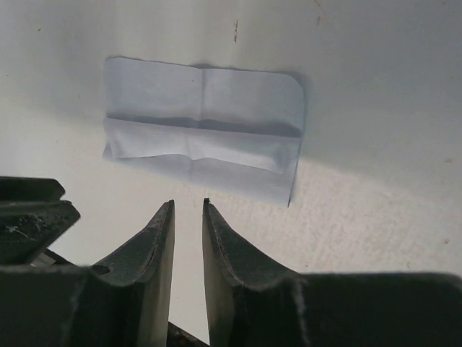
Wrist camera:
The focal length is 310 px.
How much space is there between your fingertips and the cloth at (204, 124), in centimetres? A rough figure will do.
6 cm
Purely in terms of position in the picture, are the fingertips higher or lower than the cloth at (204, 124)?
lower
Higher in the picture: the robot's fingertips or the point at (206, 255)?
the robot's fingertips
